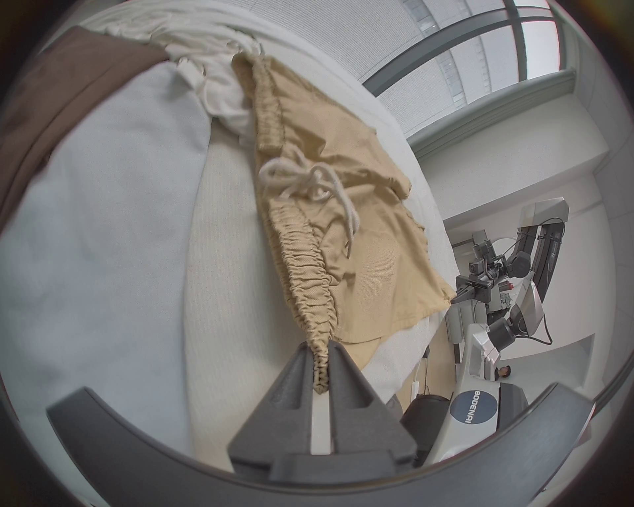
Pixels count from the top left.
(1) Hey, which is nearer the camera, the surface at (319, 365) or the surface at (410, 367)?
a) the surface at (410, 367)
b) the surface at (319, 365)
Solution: b) the surface at (319, 365)
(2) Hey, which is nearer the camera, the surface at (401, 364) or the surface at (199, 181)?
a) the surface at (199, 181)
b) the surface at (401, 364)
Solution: a) the surface at (199, 181)
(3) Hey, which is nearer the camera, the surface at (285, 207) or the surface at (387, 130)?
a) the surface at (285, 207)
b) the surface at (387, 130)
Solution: a) the surface at (285, 207)
